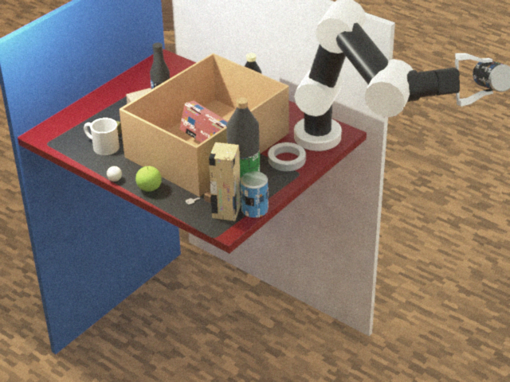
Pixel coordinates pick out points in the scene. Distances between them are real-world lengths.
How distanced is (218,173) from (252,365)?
1.157 metres

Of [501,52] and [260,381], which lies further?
[501,52]

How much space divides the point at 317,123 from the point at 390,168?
1584 mm

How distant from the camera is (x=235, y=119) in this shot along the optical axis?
2838 millimetres

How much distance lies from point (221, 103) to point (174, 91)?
21.4cm

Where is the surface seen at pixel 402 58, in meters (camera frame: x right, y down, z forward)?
(0.745, -0.669, 5.388)

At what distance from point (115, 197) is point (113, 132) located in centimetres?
65.6

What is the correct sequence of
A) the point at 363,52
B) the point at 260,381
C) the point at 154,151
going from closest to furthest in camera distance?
1. the point at 363,52
2. the point at 154,151
3. the point at 260,381

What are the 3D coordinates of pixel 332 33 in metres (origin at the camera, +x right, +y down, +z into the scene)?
(0.212, -0.429, 2.915)

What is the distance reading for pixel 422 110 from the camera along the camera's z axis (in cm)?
501.9

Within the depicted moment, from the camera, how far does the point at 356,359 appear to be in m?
3.787

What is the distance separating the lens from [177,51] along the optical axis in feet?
12.288

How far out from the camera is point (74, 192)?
356.7 cm

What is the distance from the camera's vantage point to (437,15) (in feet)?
18.796

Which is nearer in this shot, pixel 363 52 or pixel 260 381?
pixel 363 52

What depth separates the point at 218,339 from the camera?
3874 mm

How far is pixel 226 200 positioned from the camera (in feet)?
9.448
